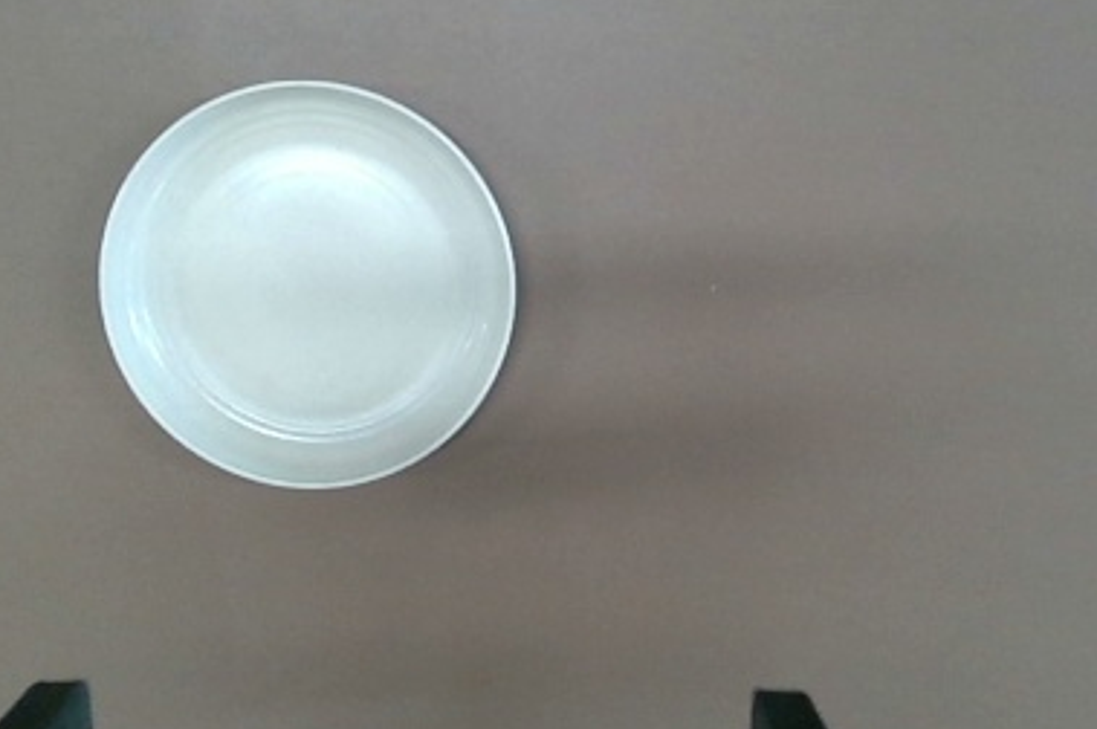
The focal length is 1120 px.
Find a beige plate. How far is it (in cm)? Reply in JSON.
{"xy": [311, 282], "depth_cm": 55.6}
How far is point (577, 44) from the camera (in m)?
0.534
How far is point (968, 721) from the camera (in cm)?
60.1
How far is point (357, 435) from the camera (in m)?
0.563
